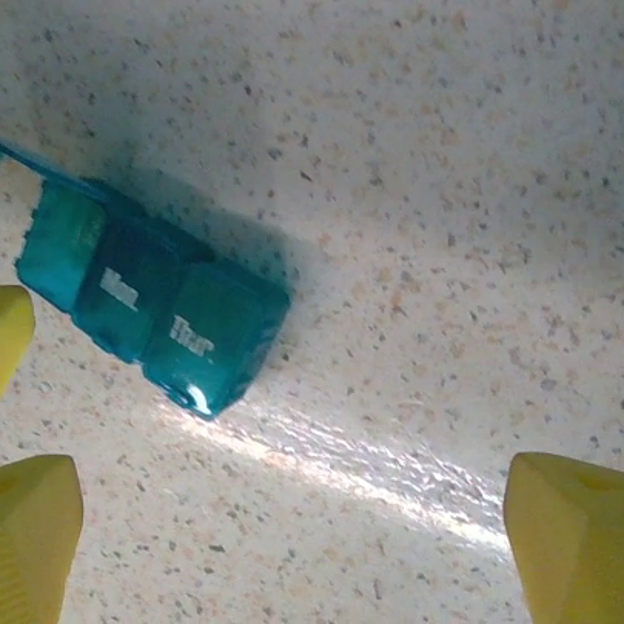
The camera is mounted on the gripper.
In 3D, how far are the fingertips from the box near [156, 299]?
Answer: around 9.2 cm
